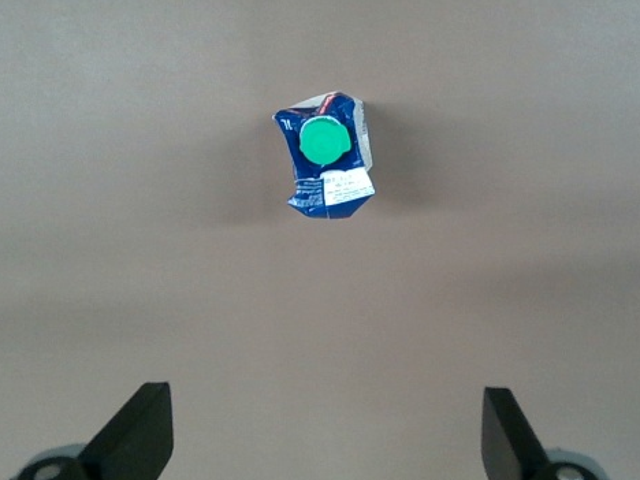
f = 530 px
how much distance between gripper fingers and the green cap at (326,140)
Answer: About 22.8 centimeters
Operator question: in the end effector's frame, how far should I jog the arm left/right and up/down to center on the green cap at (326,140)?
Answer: 1.5 centimeters left; 8.2 centimeters up
